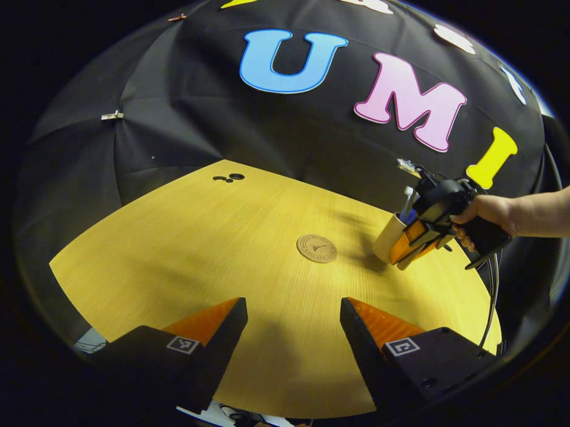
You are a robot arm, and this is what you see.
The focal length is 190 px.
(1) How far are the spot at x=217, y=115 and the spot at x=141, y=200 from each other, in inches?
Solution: 16.7
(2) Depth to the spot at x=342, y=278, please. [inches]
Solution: 12.8
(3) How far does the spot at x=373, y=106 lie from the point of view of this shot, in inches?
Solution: 17.8
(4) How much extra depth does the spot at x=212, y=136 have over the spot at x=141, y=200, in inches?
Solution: 9.9
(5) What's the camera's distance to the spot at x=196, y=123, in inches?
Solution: 23.1
